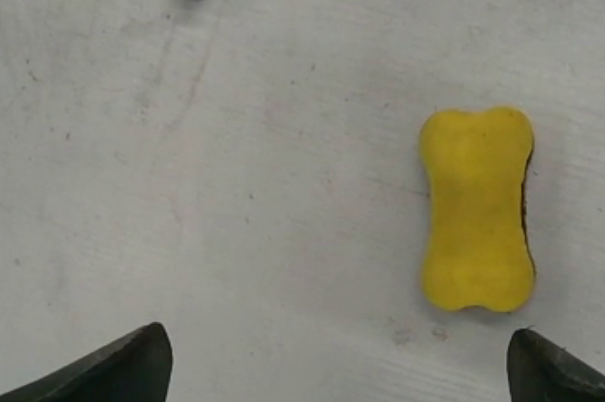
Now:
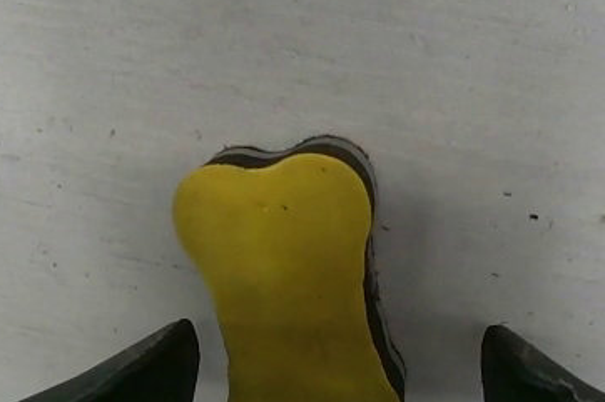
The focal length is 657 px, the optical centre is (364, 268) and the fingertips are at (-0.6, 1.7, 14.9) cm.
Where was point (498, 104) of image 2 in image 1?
out of view
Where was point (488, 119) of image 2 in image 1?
[603, 111]
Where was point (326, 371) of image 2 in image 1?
[490, 240]
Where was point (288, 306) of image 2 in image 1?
[474, 194]
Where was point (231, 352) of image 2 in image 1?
[433, 221]
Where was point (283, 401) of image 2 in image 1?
[458, 259]
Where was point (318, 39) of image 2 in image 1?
[512, 61]
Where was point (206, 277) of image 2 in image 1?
[430, 172]
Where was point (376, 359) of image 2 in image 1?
[522, 236]
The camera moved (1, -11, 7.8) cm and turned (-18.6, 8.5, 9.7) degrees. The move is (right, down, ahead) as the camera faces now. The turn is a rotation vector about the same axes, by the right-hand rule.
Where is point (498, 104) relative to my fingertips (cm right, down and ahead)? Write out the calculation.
Same point in image 1: out of view, so can't triangulate
Estimated depth ≈ 13.2 cm
Right of the camera = (x - centre x) × depth / focal length = (498 - 364) × 13.2 / 657 = 2.7 cm
Down from the camera = (y - centre y) × depth / focal length = (104 - 268) × 13.2 / 657 = -3.3 cm
From the fingertips = (right, down, depth) - fingertips = (2.7, -3.3, 13.2) - (-0.6, 1.7, 14.9) = (3.3, -5.0, -1.7) cm
Is that point where the fingertips would close? no
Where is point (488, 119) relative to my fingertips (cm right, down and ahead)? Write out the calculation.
Same point in image 1: (603, 111)
Lens distortion: small
With the camera's turn undone = (603, 111) rotated by (18.6, -8.5, -9.7) degrees = (473, -166)
Shift in y = -166 - 119 = -285 px
Pixels from centre = -166 - 268 = -434 px
Depth = (focal length × move down - pixels from centre × move ahead) / shift = (657 × (-11) - (-434) × 7.8) / (-285) = (-7227 - (-3385.2)) / (-285) = -3841.8 / (-285) = 13.5 cm
Right of the camera = (x - centre x) × depth / focal length = (488 - 364) × 13.5 / 657 = 2.5 cm
Down from the camera = (y - centre y) × depth / focal length = (119 - 268) × 13.5 / 657 = -3.1 cm
From the fingertips = (right, down, depth) - fingertips = (2.5, -3.1, 13.5) - (-0.6, 1.7, 14.9) = (3.1, -4.8, -1.4) cm
Is that point where the fingertips would close? no
